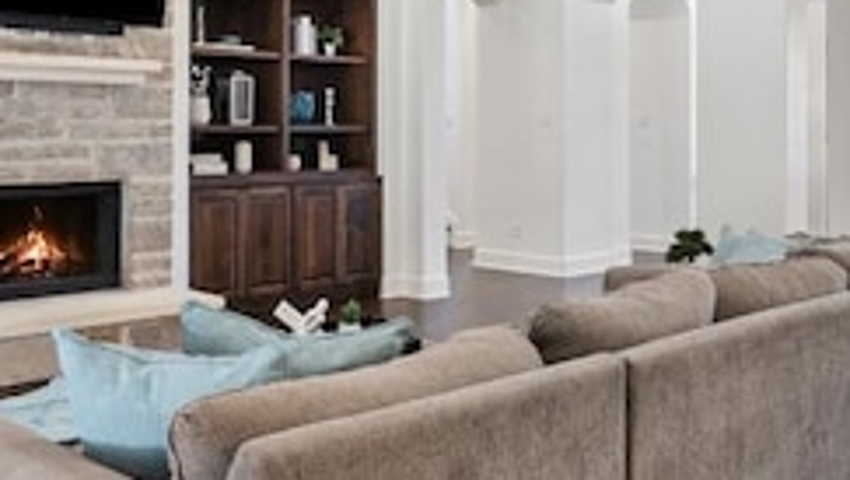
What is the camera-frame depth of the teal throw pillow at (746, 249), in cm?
410.2
